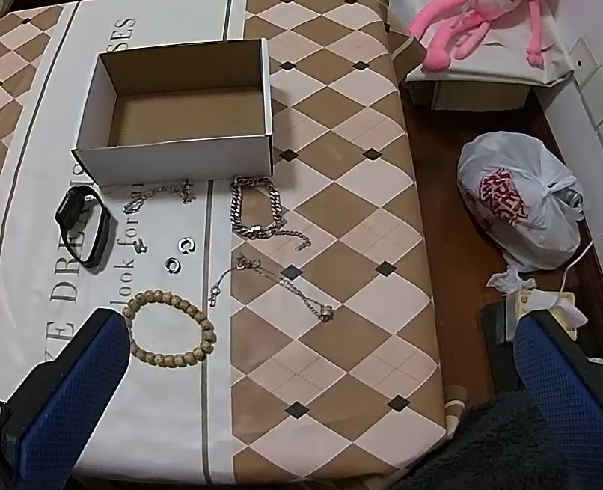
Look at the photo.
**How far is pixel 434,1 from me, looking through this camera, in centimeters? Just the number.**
86.3

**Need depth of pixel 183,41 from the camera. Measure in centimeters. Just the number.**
51.0

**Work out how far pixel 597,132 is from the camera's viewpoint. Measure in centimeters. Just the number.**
75.2

